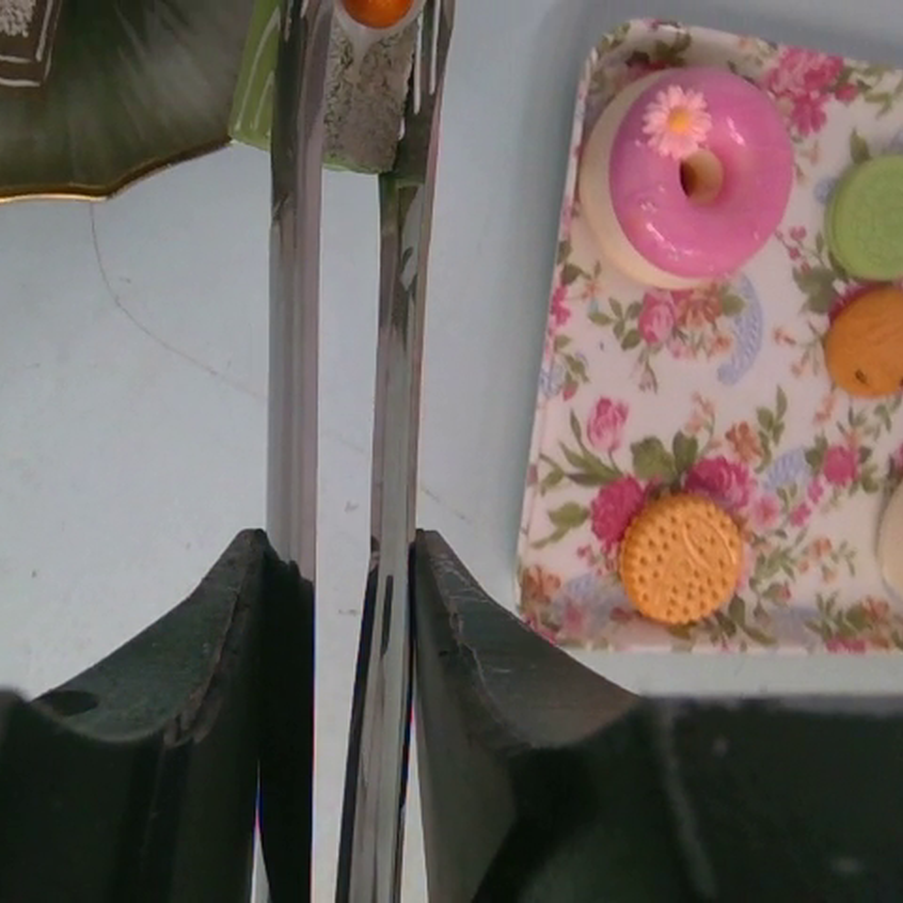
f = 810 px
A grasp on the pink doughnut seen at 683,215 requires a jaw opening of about 3 in.
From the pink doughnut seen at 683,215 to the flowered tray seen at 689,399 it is 3 in.
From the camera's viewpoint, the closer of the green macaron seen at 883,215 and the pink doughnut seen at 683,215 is the pink doughnut.
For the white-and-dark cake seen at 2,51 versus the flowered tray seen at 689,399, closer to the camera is the white-and-dark cake.
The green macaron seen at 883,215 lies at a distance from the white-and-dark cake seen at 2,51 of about 12 in.
